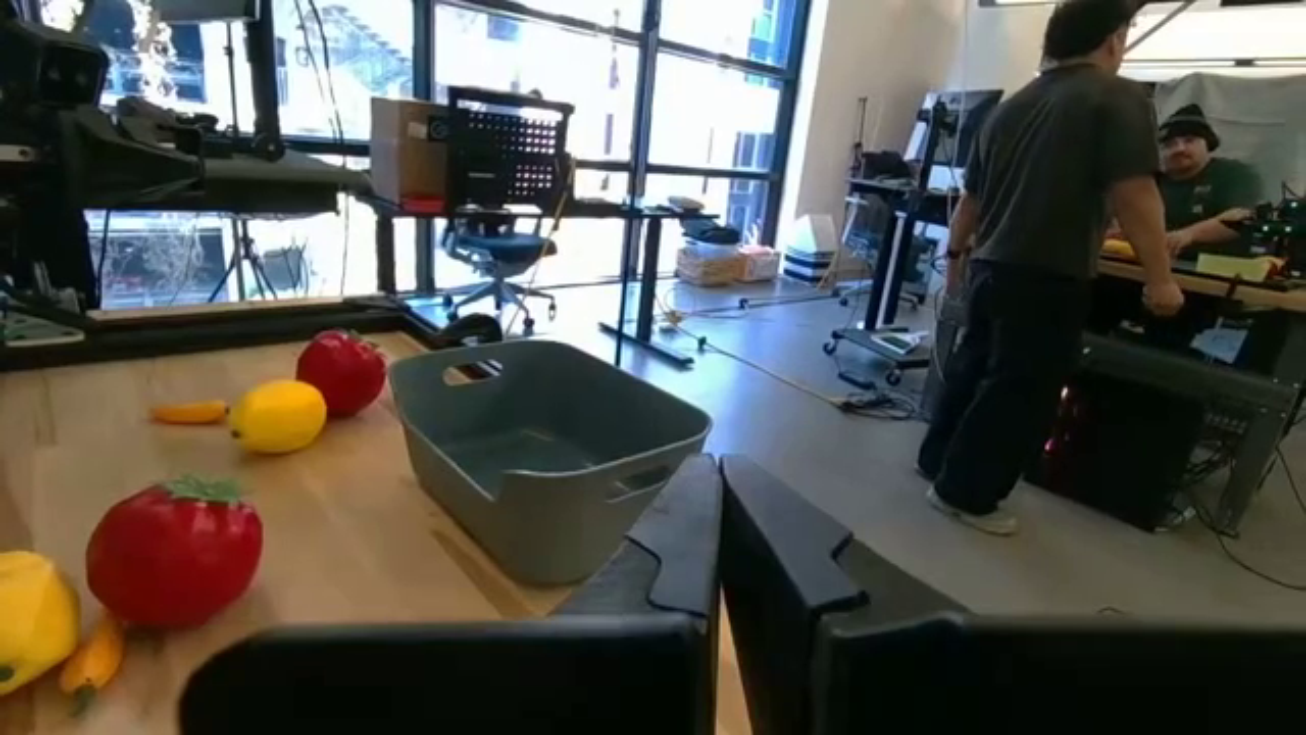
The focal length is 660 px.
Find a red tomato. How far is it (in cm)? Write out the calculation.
Pixel: (174, 548)
Edge pixels: (174, 482), (174, 625)
Apparent span = 625 − 482 = 143 px
Actual span ≈ 6.4 cm
Distance from the camera = focal length × actual span ÷ apparent span = 660 × 6.4 ÷ 143 = 29.5 cm
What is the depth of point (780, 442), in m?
2.77
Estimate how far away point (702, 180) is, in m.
5.24
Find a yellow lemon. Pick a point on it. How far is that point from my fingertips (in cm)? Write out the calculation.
Where the fingertips would meet: pixel (728, 480), depth ≈ 10.9 cm
Yellow lemon: pixel (278, 415), depth ≈ 45.6 cm
Ahead = object depth − fingertip depth = 45.6 − 10.9 = 34.7 cm
Right of the fingertips ≈ -27.8 cm
Down from the fingertips ≈ 1.5 cm
Total distance = √(ahead² + right² + down²) = √(34.7² + (-27.8)² + 1.5²) = 44.5 cm
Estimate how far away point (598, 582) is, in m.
0.07
